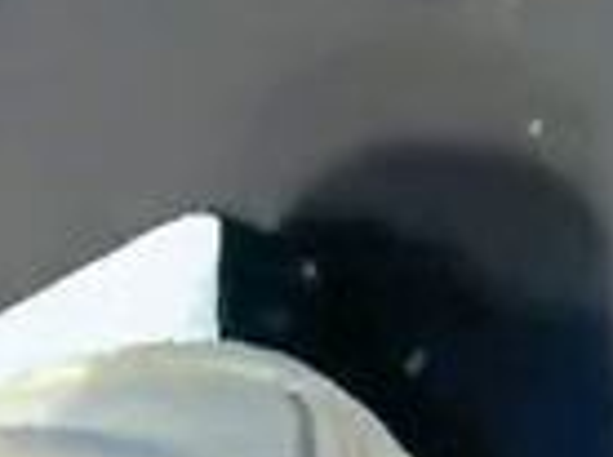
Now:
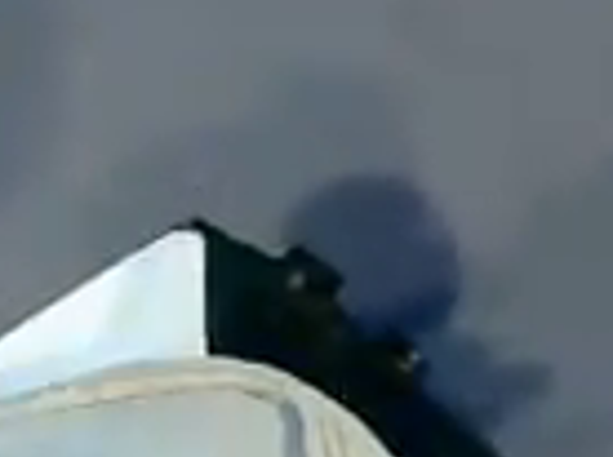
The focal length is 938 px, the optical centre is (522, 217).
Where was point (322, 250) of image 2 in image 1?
out of view
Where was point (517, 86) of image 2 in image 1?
out of view
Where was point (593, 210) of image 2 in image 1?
out of view
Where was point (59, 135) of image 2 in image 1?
out of view
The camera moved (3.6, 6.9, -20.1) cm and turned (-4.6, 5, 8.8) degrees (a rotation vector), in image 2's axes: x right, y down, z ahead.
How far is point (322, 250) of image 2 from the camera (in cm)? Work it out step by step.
Match in image 1: out of view, so can't triangulate
Depth by eye: about 37.5 cm
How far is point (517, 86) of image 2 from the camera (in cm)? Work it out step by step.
Match in image 1: out of view, so can't triangulate
Depth by eye: about 38.7 cm
